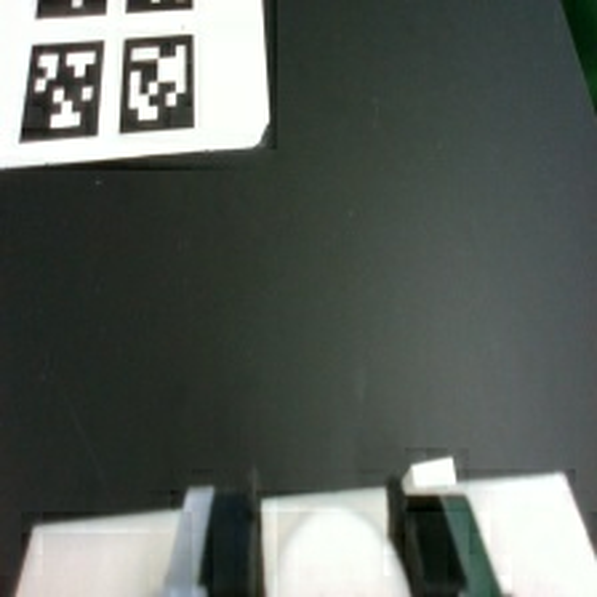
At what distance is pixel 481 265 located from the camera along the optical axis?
0.27 meters

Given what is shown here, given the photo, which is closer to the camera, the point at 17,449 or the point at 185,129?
the point at 17,449

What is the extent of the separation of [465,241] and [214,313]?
0.16 metres

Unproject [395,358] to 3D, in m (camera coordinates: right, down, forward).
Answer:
(0.054, 0.021, 0.246)

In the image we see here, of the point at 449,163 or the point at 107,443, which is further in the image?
the point at 449,163

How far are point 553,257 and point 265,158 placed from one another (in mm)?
190

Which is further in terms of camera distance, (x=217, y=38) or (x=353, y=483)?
(x=217, y=38)

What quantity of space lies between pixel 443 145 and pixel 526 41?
0.318 feet

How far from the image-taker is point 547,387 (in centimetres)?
24.8

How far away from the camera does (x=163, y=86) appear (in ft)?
0.95

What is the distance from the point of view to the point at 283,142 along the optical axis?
0.28 meters

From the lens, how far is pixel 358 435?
0.760ft

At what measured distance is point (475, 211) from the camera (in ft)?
0.91

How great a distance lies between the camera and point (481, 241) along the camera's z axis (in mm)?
273

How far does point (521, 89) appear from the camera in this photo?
31.2 cm

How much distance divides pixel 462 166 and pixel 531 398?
0.10 m

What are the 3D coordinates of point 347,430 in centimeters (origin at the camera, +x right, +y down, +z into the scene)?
(2.5, 4.2, 23.2)

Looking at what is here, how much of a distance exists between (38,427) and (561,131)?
35.0 cm

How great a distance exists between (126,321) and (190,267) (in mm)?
39

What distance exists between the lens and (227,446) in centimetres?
22.5

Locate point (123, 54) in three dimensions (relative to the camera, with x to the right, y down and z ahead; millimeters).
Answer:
(-124, -93, 293)
